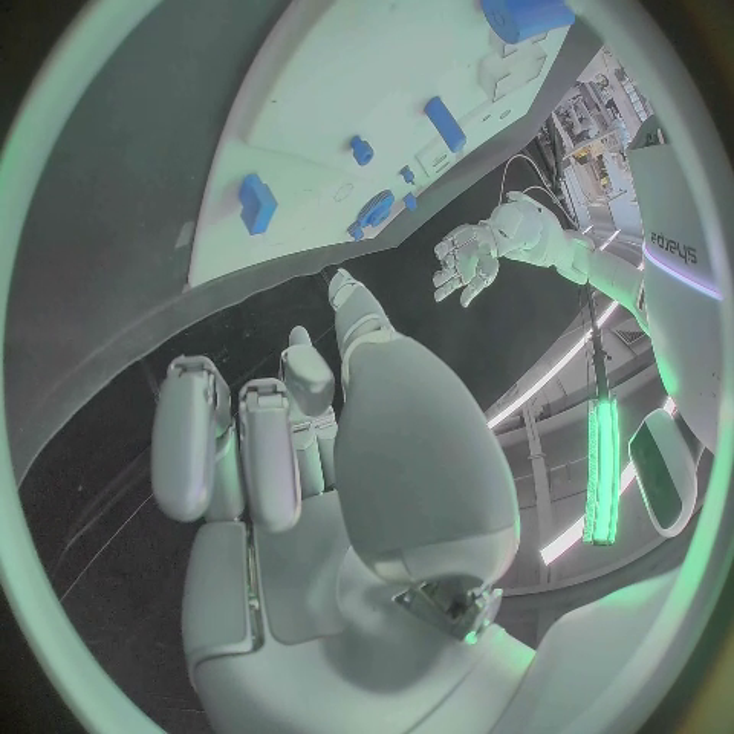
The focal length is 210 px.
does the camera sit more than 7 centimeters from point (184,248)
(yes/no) Yes.
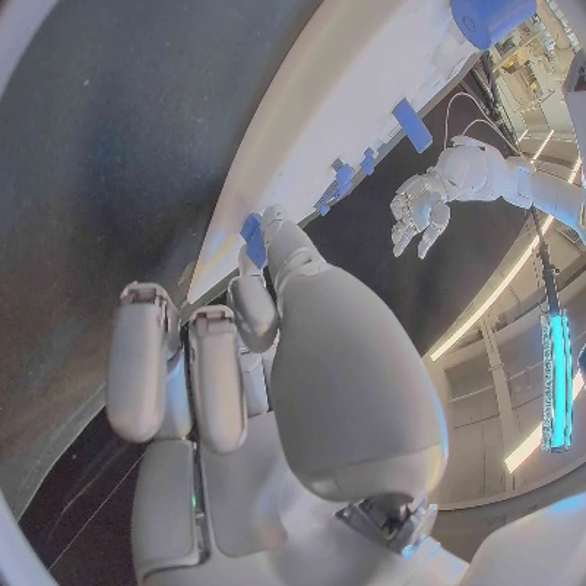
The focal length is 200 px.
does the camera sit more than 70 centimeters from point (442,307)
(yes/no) Yes.
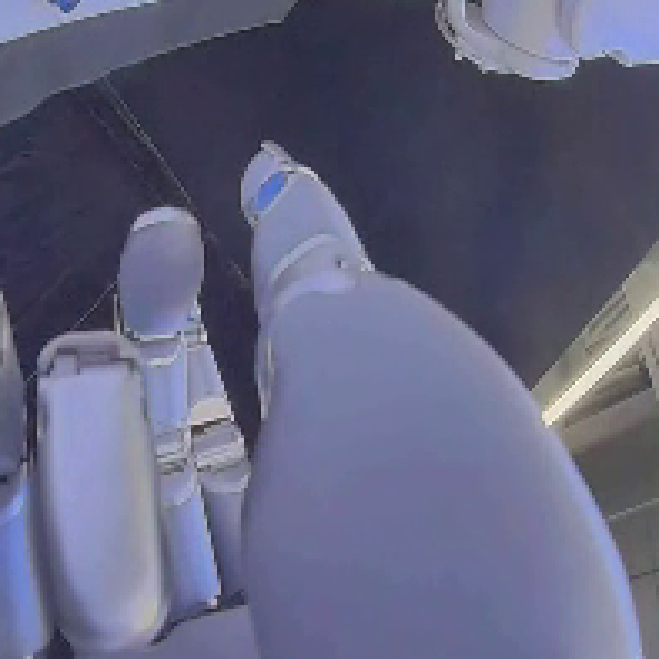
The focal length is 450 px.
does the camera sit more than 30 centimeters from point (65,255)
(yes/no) Yes.
